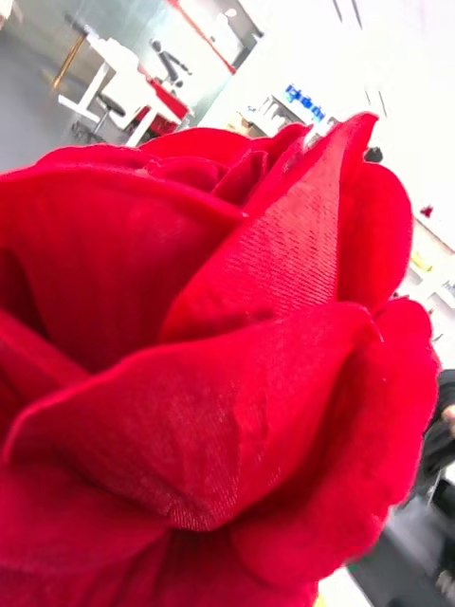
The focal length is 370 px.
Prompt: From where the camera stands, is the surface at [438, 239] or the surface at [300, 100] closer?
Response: surface at [438, 239]

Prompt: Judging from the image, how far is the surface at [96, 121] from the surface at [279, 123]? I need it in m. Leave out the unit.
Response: 2.77

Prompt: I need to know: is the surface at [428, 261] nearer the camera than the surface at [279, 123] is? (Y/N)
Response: Y.

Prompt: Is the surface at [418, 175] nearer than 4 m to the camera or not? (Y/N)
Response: N.

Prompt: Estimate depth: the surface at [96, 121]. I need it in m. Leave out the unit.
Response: 4.64

